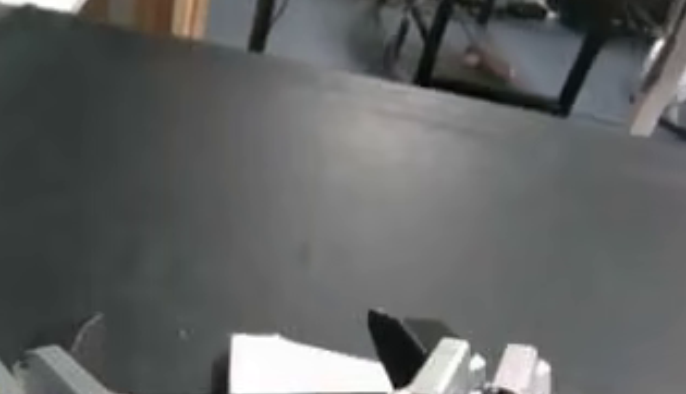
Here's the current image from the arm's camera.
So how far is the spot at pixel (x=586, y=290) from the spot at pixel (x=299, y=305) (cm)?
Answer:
Approximately 16.1 cm
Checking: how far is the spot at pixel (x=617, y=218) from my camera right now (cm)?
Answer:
Approximately 47.4 cm
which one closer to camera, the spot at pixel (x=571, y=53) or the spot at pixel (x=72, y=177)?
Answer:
The spot at pixel (x=72, y=177)
